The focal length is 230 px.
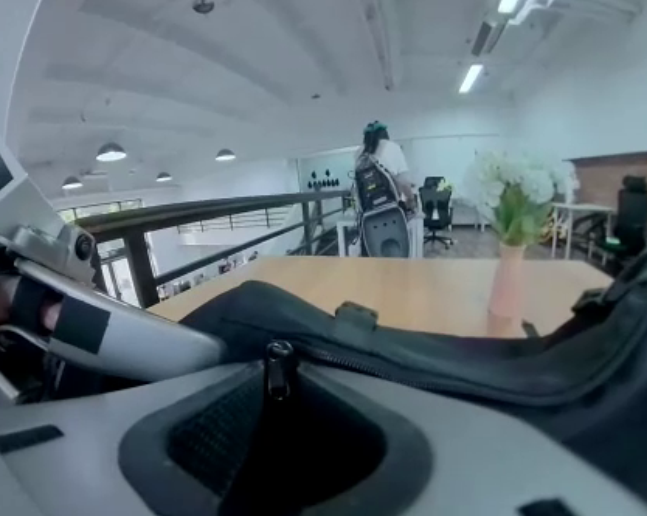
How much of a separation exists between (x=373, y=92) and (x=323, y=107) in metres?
1.304

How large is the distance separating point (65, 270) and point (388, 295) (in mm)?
545

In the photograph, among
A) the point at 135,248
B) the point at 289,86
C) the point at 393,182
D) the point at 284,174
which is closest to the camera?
the point at 135,248

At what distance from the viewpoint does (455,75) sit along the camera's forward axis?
4063 mm

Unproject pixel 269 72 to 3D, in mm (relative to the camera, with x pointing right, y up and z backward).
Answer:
(-937, 3714, -3814)

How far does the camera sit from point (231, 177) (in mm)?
5822

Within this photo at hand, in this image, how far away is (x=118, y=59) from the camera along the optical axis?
1981 mm

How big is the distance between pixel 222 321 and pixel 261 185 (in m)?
6.456

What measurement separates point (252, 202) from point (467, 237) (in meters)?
4.561

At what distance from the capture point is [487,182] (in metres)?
0.301

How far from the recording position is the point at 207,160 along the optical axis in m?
5.555

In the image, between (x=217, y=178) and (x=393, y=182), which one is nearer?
(x=393, y=182)

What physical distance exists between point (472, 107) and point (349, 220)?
4.954m

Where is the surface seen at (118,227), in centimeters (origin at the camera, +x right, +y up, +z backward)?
(-56.4, 8.6, -49.6)

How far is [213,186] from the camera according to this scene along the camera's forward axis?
18.667ft

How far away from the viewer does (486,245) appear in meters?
3.802

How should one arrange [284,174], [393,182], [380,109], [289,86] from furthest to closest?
[284,174] > [380,109] > [289,86] > [393,182]

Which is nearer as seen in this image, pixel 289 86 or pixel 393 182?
pixel 393 182

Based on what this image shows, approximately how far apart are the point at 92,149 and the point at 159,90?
2.334 metres

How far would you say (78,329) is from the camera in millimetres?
58

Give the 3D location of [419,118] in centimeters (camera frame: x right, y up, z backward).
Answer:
(239.0, 326.0, -503.7)

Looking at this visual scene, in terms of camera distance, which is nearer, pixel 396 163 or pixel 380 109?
pixel 396 163

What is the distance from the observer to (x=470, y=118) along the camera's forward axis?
4.545 metres
